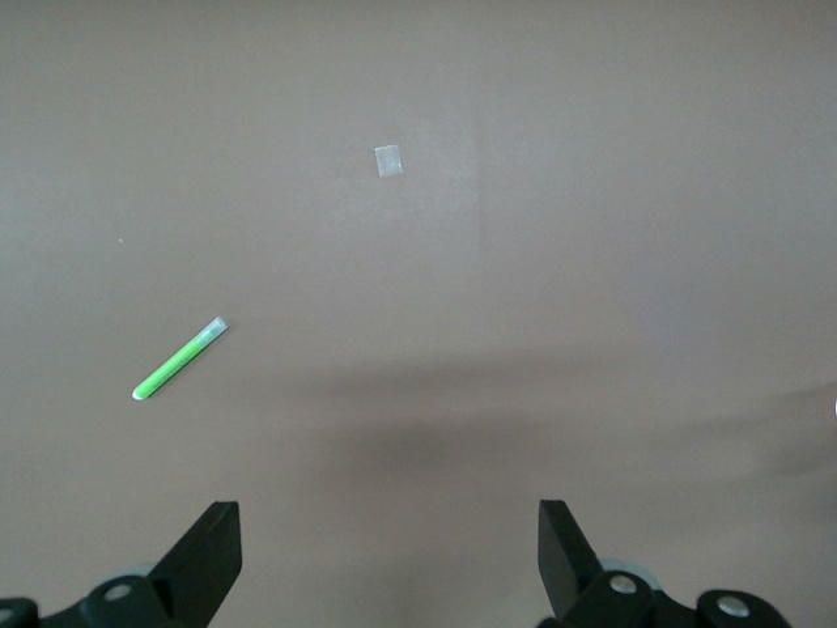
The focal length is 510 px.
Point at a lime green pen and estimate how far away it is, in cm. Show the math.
Position in the image: (216, 327)
Endpoints: (134, 398), (223, 322)
Size in pixels = sqrt((223 - 134)**2 + (398 - 322)**2) = 117 px
Actual size ~ 13.3 cm
Distance = focal length * actual size / size in pixels = 510 * 13.3 / 117 = 58.0 cm
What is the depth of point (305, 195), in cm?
53.5
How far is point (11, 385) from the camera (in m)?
0.572
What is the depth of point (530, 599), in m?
0.585
